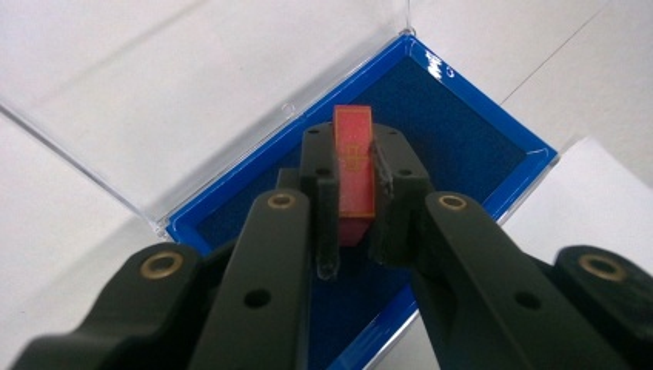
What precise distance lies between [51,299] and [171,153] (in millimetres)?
71

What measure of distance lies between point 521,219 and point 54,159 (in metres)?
0.201

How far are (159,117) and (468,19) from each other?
16.5cm

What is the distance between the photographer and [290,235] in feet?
0.223

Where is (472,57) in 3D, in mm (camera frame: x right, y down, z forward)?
(74, -64, 167)

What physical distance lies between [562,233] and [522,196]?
25 millimetres

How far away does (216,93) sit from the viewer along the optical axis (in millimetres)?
157

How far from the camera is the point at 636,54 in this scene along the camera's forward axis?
0.171 m

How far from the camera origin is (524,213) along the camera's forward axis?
5.45 inches

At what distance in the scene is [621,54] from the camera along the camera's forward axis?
0.559 ft

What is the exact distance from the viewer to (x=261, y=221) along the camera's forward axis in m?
0.072

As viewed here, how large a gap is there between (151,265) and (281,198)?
0.031 metres

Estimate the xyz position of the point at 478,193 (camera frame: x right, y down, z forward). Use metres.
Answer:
(0.059, 0.004, 0.128)

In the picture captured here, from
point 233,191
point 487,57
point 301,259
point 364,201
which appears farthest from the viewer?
point 487,57

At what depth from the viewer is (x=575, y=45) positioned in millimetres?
172

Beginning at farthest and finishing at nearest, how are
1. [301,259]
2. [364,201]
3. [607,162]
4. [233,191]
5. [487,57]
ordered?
[487,57] → [607,162] → [233,191] → [364,201] → [301,259]

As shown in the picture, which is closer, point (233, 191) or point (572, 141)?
point (233, 191)

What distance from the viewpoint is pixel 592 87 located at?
0.535ft

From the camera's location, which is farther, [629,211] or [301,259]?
[629,211]

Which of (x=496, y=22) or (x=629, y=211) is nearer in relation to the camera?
(x=629, y=211)

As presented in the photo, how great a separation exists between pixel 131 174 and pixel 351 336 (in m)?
0.112

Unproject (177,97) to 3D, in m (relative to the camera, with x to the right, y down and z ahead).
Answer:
(-0.069, -0.041, 0.156)

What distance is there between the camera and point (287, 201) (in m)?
0.081
